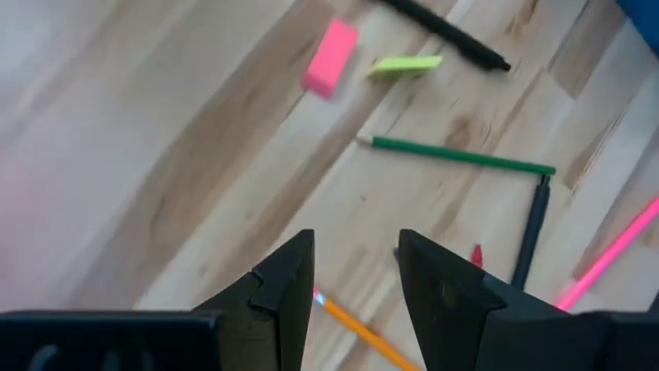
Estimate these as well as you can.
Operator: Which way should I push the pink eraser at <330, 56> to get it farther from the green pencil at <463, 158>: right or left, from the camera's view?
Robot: left
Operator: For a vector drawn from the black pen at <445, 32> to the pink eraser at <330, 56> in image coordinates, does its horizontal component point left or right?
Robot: left
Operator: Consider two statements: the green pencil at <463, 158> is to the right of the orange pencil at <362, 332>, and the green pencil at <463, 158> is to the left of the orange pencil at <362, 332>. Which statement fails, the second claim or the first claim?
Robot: the second claim
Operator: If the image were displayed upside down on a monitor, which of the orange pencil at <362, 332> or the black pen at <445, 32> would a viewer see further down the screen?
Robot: the black pen
